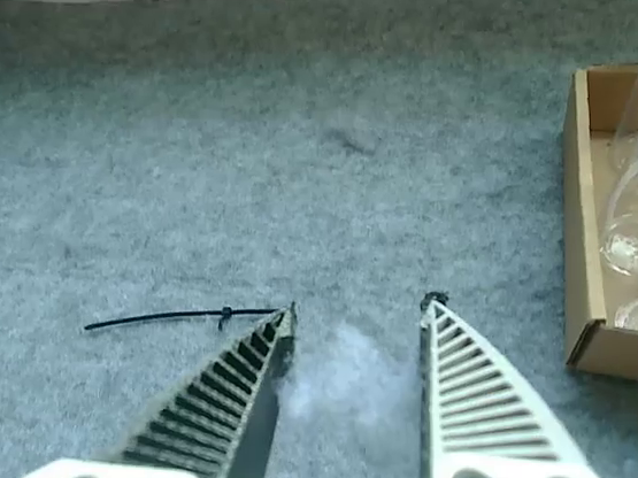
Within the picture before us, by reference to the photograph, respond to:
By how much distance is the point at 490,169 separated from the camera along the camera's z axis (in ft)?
0.962

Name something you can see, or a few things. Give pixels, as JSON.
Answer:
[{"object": "black cable tie", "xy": [227, 313]}]

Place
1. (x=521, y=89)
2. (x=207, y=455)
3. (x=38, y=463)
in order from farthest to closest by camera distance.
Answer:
(x=521, y=89) → (x=38, y=463) → (x=207, y=455)

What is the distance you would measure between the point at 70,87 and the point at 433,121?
28.1cm

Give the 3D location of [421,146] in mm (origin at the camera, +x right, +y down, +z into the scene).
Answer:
(61, -55, 312)

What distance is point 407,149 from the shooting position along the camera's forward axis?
312 mm

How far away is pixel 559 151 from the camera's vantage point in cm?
29.4

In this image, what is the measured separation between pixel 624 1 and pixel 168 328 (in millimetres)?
372

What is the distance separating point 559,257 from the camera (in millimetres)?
253

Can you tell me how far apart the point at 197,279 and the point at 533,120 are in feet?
0.709

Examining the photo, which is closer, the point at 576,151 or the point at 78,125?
the point at 576,151

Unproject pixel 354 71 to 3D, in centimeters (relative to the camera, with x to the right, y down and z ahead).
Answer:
(2.5, -11.7, 36.5)

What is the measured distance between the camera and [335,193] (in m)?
0.300

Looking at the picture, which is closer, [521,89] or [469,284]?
[469,284]

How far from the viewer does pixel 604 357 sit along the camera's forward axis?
0.205 meters

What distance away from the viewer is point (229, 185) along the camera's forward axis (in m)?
0.317

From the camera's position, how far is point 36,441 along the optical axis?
23.5 cm

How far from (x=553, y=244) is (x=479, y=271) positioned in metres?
0.039
